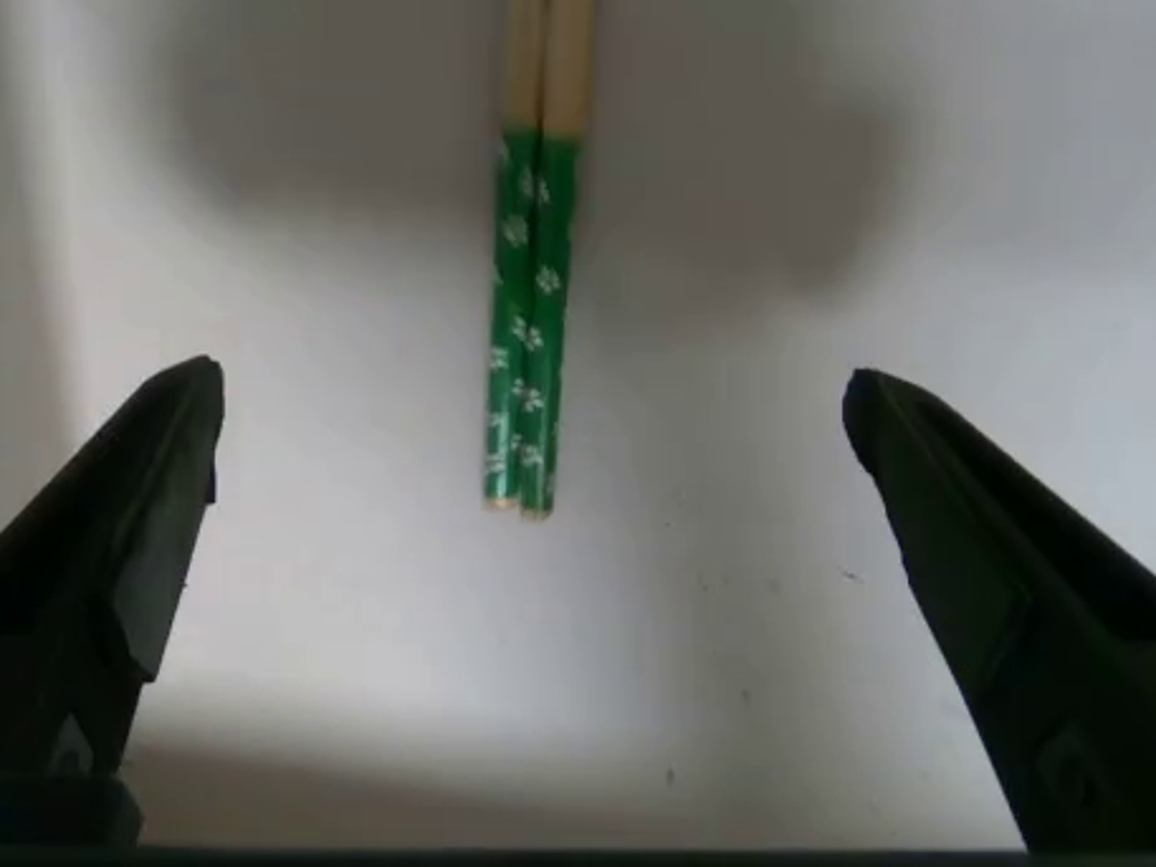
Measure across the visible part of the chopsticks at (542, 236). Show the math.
Real size ≈ 1.4 cm
Endpoints: (495, 233), (573, 238)
Apparent size = √((573 − 495)² + (238 − 233)²) = 78 px
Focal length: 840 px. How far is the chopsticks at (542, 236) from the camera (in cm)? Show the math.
Depth = focal length × real size ÷ apparent size = 840 × 1.4 ÷ 78 = 15.1 cm
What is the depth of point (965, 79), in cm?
13.3
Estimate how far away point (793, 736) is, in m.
0.202
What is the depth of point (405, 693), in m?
0.214
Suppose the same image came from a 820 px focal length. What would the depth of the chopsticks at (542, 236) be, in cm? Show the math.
Depth = focal length × real size ÷ apparent size = 820 × 1.4 ÷ 78 = 14.7 cm
